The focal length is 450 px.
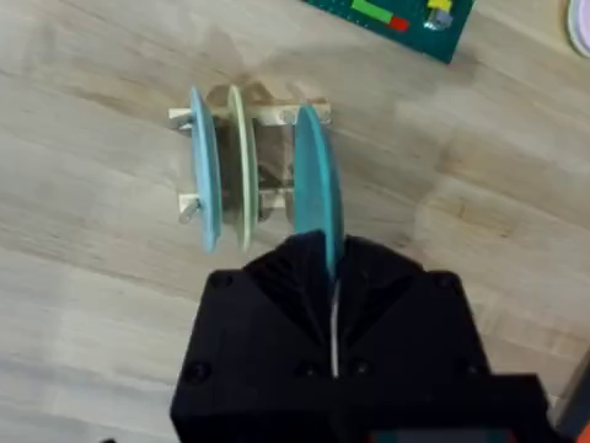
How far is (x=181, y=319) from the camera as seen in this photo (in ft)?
1.363

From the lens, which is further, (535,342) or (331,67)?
(535,342)

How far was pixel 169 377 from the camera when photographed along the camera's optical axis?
429 mm

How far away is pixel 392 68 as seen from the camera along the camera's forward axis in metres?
0.372

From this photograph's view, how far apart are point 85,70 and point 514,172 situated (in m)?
0.375

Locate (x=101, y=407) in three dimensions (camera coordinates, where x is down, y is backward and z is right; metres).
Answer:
(0.172, -0.432, -0.178)

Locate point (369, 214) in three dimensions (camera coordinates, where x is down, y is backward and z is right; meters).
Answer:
(-0.006, -0.404, 0.068)

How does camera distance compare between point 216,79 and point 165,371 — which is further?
point 165,371

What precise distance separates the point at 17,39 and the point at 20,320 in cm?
22.8

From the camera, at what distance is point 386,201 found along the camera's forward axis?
40.2 cm

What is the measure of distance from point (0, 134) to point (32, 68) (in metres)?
0.057

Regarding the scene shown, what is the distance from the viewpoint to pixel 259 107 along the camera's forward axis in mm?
364

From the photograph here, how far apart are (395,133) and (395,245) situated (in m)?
0.103

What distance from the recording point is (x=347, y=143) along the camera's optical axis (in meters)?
0.386

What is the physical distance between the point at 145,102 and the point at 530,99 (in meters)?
0.331

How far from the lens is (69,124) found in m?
0.364

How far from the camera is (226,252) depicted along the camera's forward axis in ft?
1.319

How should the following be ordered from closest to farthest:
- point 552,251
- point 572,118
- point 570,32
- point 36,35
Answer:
point 36,35 < point 570,32 < point 572,118 < point 552,251

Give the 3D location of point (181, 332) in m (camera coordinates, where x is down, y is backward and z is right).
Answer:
(0.101, -0.419, -0.102)

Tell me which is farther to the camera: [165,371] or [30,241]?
[165,371]

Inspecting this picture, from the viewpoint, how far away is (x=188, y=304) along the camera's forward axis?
1.351ft

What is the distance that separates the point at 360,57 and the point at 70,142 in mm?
242

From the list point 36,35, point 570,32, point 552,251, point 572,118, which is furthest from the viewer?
point 552,251
